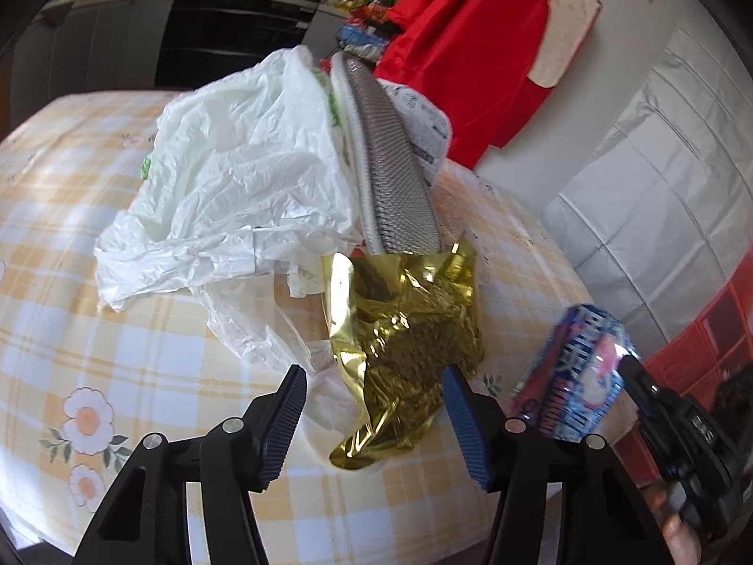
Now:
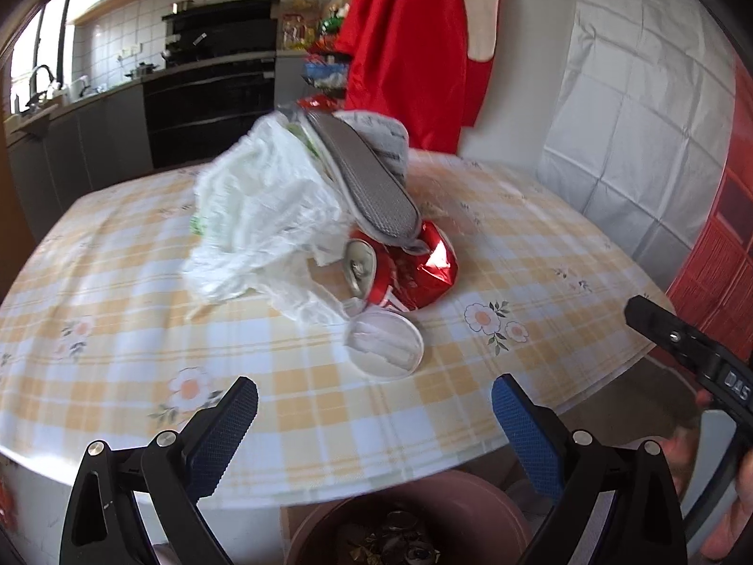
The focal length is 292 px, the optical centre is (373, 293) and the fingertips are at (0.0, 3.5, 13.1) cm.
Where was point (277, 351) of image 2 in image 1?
[206, 397]
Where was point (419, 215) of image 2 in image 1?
[442, 246]
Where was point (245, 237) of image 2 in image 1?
[186, 221]
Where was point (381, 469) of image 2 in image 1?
out of view
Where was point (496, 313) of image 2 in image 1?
[488, 390]
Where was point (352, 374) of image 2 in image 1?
[305, 456]
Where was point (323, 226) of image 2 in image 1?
[314, 235]
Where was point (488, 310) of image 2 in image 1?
[482, 384]
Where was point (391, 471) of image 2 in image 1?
out of view
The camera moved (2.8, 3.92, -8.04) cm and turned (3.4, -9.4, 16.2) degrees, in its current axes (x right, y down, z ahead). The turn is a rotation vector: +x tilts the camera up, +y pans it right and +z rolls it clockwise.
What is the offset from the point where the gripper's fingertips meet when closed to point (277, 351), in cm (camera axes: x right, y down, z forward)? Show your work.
Match in image 1: (206, 397)
Lens distortion: too large to triangulate
Depth ~ 22.1 cm
Right of the camera ~ -7.6 cm
Down from the camera ~ 4.6 cm
Offset = (right, down, depth) - fingertips = (-7.6, 4.6, 22.1) - (0.0, 3.5, 13.1) = (-7.6, 1.1, 9.0) cm
Between the fingers? no
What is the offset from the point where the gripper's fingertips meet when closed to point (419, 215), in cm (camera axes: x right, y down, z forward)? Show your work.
Match in image 1: (442, 246)
Lens distortion: small
Without the rotation = (442, 246) rotated by (-3.4, 9.4, -16.2) degrees = (479, 237)
Shift in x = 479 - 419 = 60 px
Pixels from centre = 479 - 373 = 106 px
Depth = (focal length * move right - pixels from centre * move ahead) / shift = (292 * 2.8 - 106 * (-8.04)) / 60 = (817.6 - (-852.24)) / 60 = 1669.84 / 60 = 27.8 cm
Right of the camera ~ 4.6 cm
Down from the camera ~ -7.7 cm
Offset = (right, down, depth) - fingertips = (4.6, -7.7, 27.8) - (0.0, 3.5, 13.1) = (4.6, -11.2, 14.7) cm
Between the fingers? no
